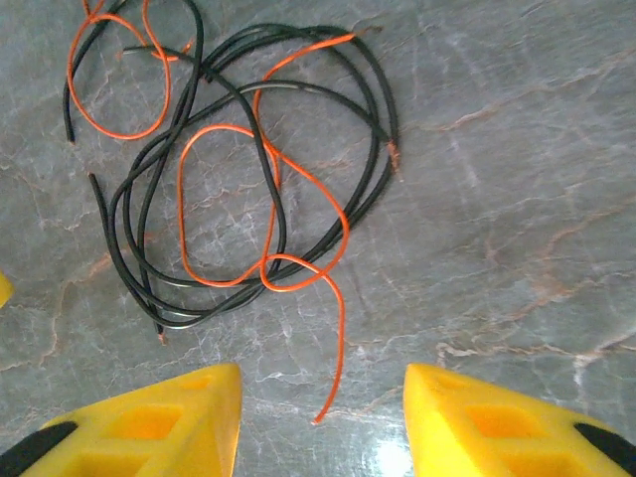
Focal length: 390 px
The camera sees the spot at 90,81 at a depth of 221 mm.
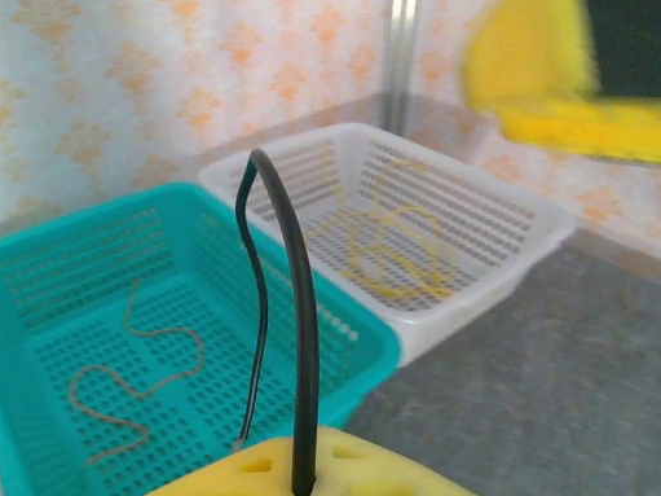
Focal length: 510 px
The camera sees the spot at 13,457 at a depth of 282 mm.
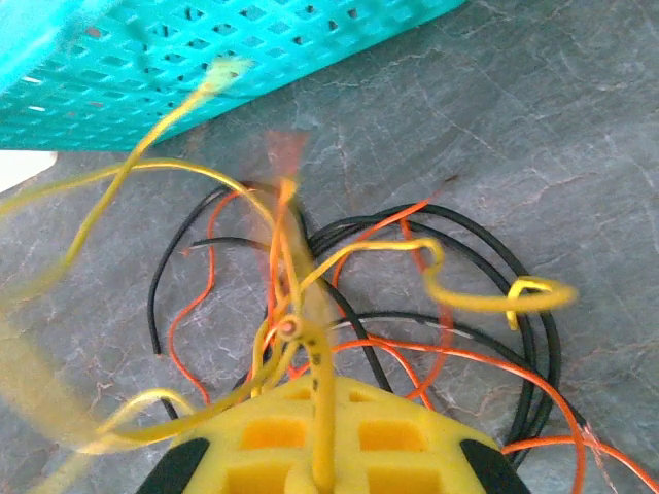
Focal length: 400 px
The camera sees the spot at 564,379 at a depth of 121 mm.
